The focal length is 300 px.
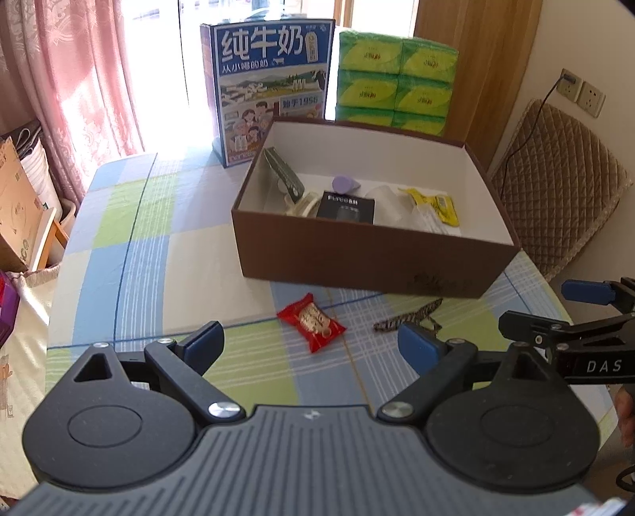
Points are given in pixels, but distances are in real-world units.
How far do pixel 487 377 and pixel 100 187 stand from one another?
2.233 ft

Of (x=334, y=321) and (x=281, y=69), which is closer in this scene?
(x=334, y=321)

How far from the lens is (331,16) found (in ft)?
2.610

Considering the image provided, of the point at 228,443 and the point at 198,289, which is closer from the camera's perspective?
the point at 228,443

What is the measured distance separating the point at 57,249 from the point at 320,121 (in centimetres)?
138.2

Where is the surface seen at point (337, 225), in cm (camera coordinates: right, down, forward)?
(2.6, -2.8, 29.7)

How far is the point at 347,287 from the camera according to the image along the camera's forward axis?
385 millimetres

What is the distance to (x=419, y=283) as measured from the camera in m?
0.363

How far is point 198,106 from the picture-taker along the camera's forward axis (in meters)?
1.347

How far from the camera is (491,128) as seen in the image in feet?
2.722

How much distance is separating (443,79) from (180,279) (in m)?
0.644

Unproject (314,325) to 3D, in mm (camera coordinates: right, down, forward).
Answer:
(4, 82, 329)

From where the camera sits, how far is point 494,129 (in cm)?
84.1

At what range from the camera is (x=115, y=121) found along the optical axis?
1.121 meters

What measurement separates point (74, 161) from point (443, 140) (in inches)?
64.69

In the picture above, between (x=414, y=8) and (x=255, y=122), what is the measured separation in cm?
47.5

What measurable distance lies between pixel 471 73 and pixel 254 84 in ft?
2.085

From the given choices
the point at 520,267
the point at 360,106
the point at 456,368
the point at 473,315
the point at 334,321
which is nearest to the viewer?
the point at 456,368

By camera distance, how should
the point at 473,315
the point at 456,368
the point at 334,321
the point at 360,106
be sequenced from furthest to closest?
1. the point at 360,106
2. the point at 473,315
3. the point at 334,321
4. the point at 456,368

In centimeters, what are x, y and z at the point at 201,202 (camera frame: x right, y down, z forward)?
(-19.2, -8.8, 48.2)

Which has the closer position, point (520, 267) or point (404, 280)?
point (404, 280)

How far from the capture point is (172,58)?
1.123 metres

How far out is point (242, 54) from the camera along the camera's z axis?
1.292 feet
